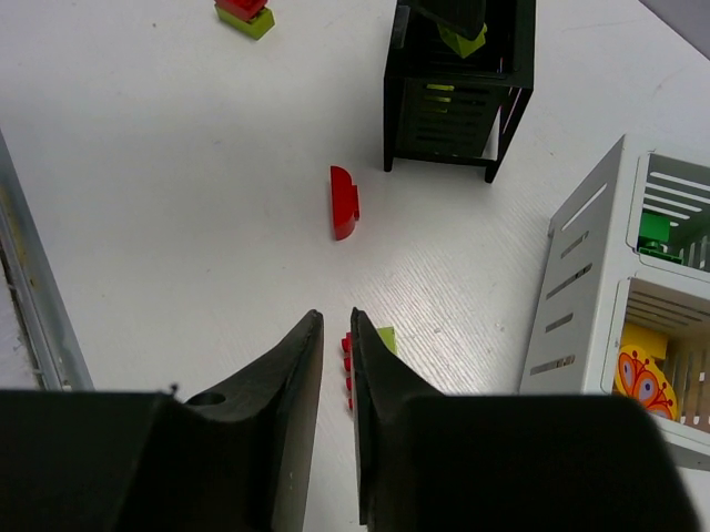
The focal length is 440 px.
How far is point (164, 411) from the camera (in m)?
0.037
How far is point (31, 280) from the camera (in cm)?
42.2
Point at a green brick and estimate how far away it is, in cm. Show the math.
Location: (262, 22)
Endpoints: (226, 22), (274, 24)
Apparent size = sqrt((274 - 226)^2 + (24 - 22)^2) = 48 px
True size ≈ 5.8 cm
Distance from the camera = focal length * true size / apparent size = 440 * 5.8 / 48 = 53.2 cm
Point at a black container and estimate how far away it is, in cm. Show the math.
Location: (445, 99)
Endpoints: (385, 86), (531, 92)
Apparent size = sqrt((531 - 385)^2 + (92 - 86)^2) = 146 px
True size ≈ 10.6 cm
Distance from the camera = focal length * true size / apparent size = 440 * 10.6 / 146 = 31.9 cm
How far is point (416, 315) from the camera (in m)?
0.387
